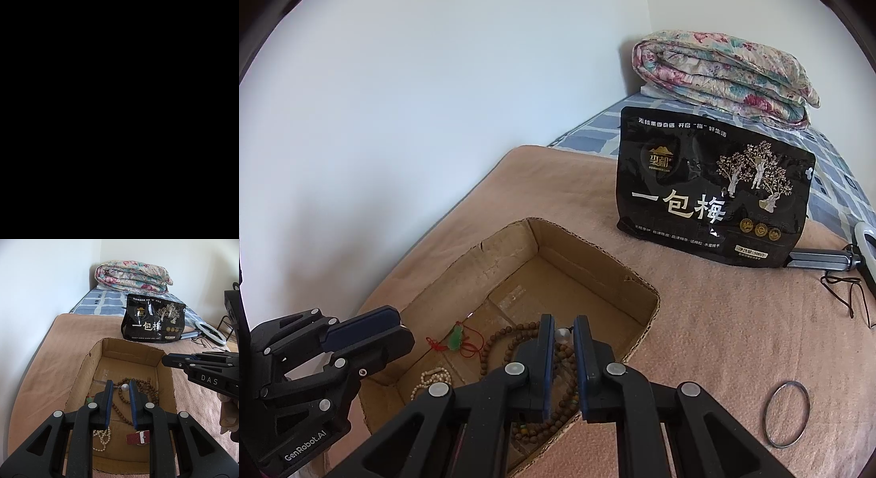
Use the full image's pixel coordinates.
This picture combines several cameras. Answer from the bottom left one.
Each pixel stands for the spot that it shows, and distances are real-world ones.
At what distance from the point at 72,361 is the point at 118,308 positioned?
44.3cm

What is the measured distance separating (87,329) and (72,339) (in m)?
0.074

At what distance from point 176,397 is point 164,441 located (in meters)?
0.239

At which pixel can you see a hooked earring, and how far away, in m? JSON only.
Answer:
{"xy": [124, 386], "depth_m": 0.123}

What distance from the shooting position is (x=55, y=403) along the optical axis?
0.653ft

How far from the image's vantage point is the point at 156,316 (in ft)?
1.146

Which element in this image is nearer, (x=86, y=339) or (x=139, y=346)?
(x=139, y=346)

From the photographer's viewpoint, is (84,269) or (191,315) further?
(191,315)

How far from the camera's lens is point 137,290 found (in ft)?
3.027

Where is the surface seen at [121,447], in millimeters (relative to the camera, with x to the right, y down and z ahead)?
(3, 160, 158)

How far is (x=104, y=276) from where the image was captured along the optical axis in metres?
0.794

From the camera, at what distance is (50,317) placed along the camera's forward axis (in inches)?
14.49

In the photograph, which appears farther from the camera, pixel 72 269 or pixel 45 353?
pixel 72 269

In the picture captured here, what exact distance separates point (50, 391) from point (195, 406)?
355 mm

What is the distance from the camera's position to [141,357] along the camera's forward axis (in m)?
0.291

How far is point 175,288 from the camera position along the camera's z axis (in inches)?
49.66

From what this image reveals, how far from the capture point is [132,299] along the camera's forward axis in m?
0.307

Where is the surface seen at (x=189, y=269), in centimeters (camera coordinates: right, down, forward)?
(100.3, -126.6, 99.6)
